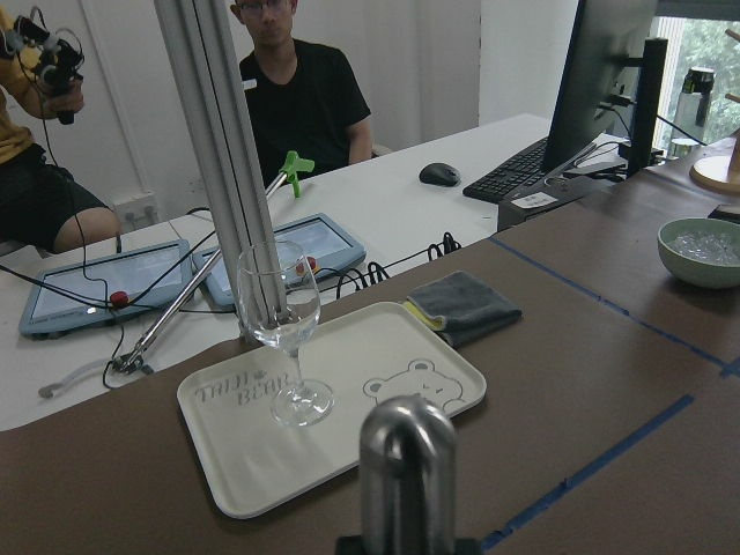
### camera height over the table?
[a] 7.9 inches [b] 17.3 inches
b

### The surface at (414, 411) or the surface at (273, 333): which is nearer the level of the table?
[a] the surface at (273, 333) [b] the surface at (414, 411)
a

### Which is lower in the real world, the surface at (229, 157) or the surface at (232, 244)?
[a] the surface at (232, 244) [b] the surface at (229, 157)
a

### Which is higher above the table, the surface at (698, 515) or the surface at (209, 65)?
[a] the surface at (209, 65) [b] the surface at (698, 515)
a

